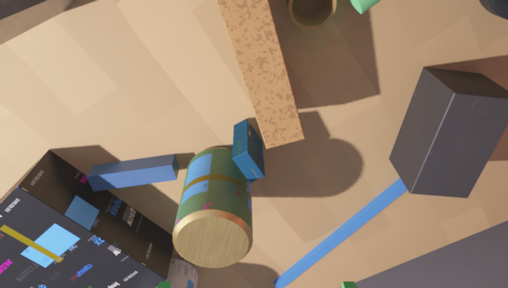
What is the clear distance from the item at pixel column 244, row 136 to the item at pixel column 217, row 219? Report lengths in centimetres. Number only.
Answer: 1.2
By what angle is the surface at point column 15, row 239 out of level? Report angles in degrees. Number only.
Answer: 0
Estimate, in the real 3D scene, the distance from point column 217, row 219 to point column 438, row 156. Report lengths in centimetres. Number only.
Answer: 21.4
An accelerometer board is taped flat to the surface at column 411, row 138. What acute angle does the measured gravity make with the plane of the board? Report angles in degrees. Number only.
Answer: 0
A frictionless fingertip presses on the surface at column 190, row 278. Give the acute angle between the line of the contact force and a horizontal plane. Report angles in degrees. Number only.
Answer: 0
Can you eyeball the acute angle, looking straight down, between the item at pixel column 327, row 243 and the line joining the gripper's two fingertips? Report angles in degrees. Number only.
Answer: 51
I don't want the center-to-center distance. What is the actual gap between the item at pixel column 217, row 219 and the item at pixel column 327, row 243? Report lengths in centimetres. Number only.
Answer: 13.9
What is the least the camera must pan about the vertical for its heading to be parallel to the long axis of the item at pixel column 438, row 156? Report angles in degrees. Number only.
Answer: 9
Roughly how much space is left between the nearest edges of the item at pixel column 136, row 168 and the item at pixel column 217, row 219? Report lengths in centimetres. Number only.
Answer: 0.9
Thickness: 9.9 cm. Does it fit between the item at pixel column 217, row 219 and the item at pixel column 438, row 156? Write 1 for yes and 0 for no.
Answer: 1
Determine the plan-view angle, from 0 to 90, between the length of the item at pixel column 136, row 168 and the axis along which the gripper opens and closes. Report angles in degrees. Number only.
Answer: 8
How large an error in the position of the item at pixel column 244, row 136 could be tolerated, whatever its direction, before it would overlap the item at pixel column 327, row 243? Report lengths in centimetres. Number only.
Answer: 16.3
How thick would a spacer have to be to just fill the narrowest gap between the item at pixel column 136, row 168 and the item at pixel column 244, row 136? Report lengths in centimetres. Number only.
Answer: 7.6
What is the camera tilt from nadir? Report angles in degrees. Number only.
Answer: 32
